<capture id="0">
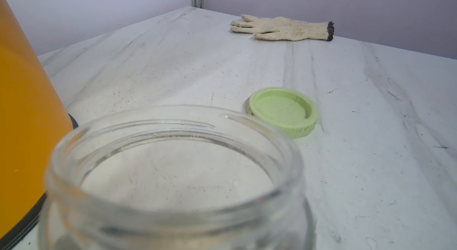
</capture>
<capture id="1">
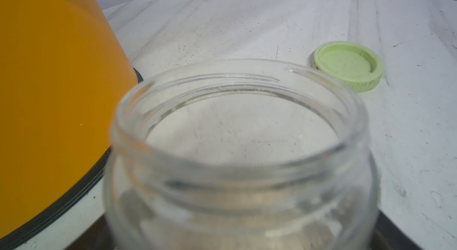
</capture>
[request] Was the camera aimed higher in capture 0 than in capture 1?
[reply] yes
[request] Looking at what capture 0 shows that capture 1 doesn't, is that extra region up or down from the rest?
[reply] up
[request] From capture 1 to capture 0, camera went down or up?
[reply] up
